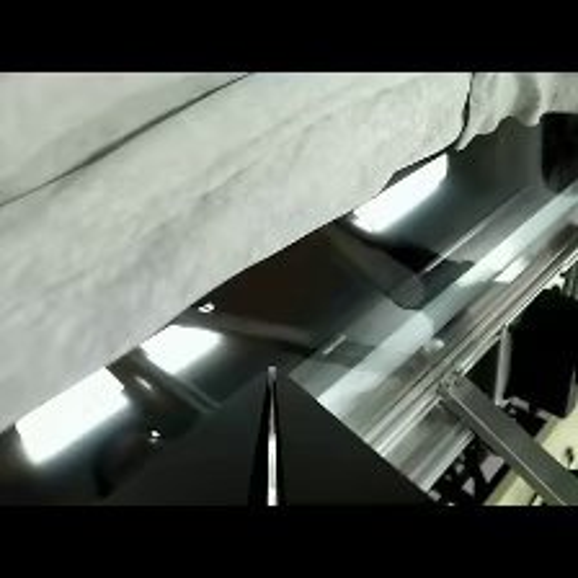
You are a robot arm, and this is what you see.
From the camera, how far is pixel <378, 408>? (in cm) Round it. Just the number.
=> 58
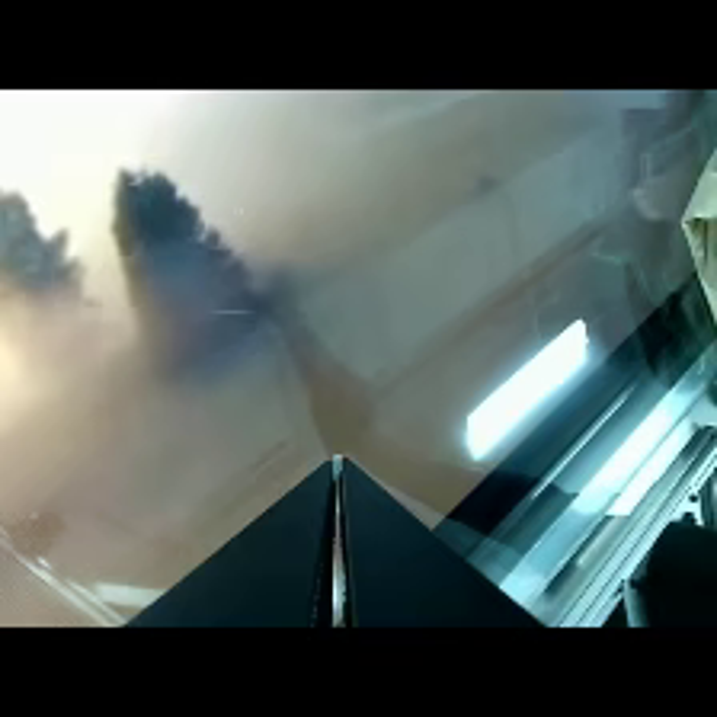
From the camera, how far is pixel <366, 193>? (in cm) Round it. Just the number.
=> 42
